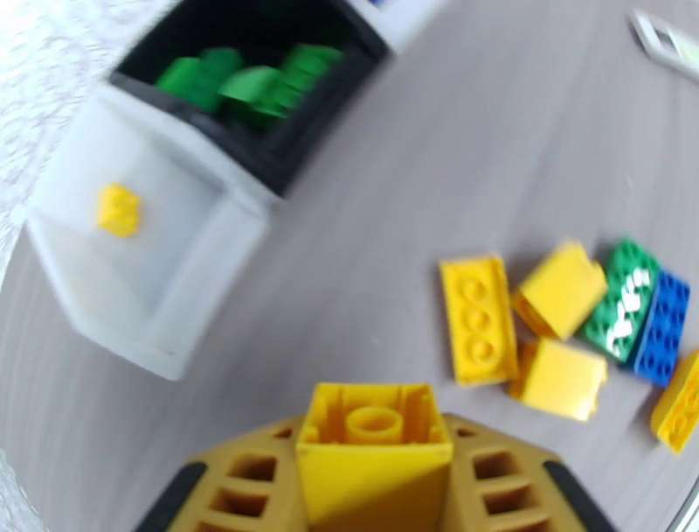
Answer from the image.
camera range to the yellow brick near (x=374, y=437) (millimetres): 71
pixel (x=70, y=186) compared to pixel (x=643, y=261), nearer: pixel (x=643, y=261)
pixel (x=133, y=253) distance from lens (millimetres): 236
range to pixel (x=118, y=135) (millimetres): 232
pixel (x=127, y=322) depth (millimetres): 177
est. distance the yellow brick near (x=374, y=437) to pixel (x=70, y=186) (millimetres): 287
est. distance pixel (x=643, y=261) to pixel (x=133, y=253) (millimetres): 343
